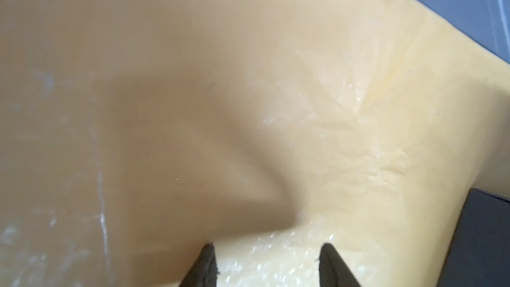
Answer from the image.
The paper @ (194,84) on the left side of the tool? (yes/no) Yes
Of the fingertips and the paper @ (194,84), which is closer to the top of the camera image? The paper @ (194,84)
